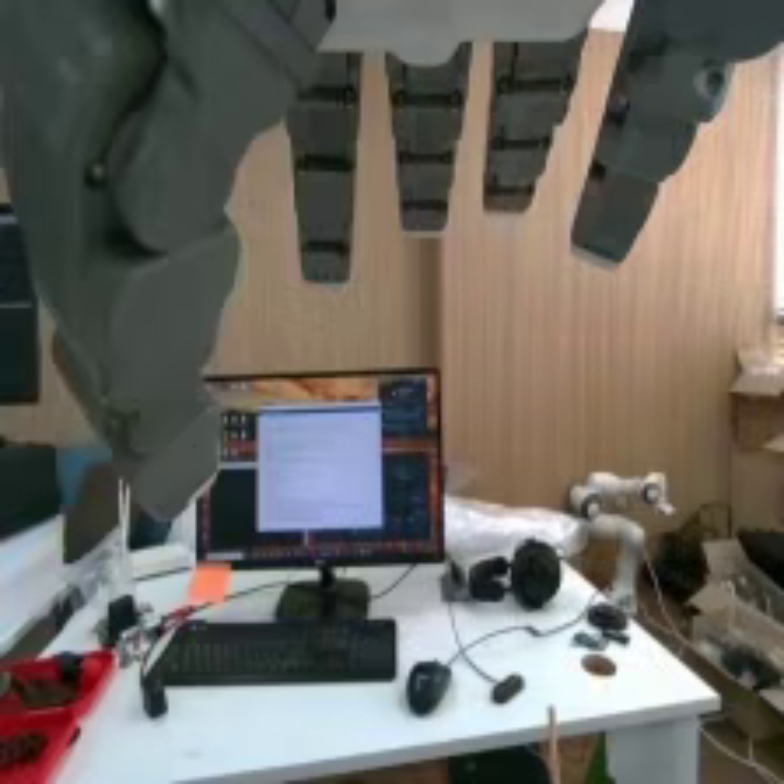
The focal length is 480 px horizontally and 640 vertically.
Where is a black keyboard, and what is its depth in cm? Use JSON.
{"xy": [285, 652], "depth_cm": 87.4}
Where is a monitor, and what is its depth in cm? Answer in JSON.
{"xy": [323, 470], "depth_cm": 104.2}
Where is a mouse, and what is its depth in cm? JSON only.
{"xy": [428, 680], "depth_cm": 76.0}
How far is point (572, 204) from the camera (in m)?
2.702
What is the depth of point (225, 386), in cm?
105.5
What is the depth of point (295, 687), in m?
0.809
